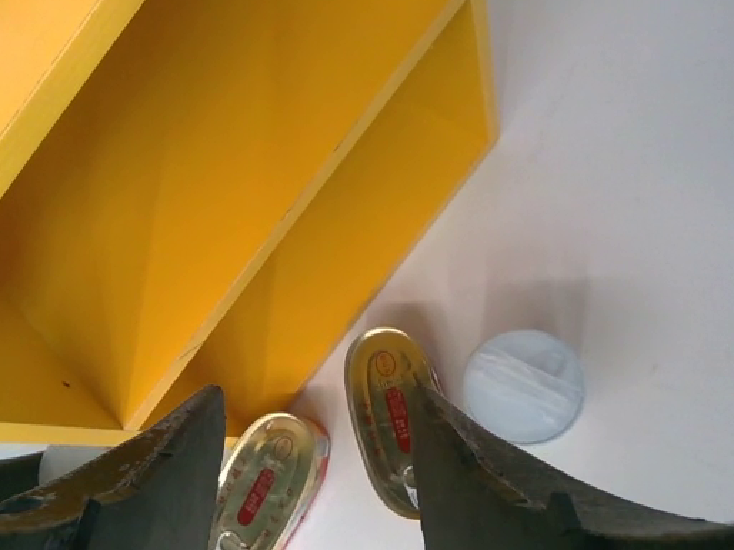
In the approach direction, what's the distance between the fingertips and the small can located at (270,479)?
4.3 in or so.
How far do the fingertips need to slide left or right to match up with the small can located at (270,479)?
Roughly 1.5 in to the left for the small can located at (270,479).
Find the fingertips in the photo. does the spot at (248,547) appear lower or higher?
The spot at (248,547) is lower in the photo.
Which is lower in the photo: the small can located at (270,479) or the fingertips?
In the photo, the small can located at (270,479) appears lower than the fingertips.
